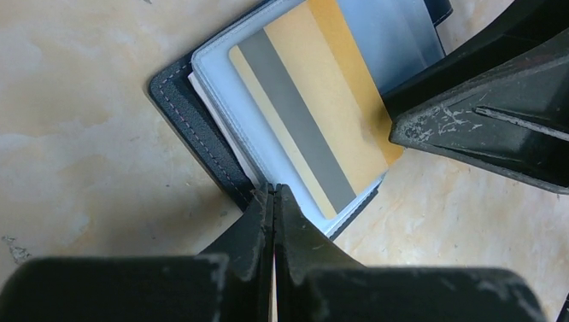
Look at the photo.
Depth comparison of the gold credit card at (308, 102) and the spot at (195, 316): the farther is the gold credit card at (308, 102).
Of the spot at (67, 124) and the spot at (384, 63), the shallower in depth is the spot at (67, 124).
From where the picture was taken, the spot at (217, 90) is about 0.134 metres away.
The front-to-back separation from the spot at (23, 15) back to the spot at (516, 35) is 0.058 metres.
